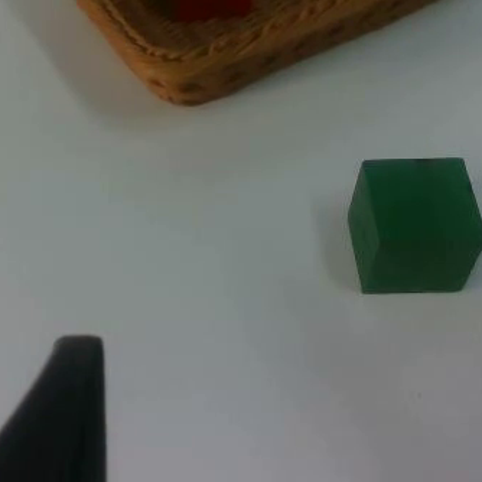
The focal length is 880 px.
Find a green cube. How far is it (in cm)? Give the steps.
Pixel: (419, 237)
Edges: (415, 161), (418, 290)
Apparent size = sqrt((418 - 415)^2 + (290 - 161)^2) = 129 px
Real size: about 6.5 cm
Depth = focal length * real size / apparent size = 880 * 6.5 / 129 = 44.3 cm
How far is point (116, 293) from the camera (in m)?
0.456
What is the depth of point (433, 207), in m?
0.425
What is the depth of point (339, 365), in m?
0.426
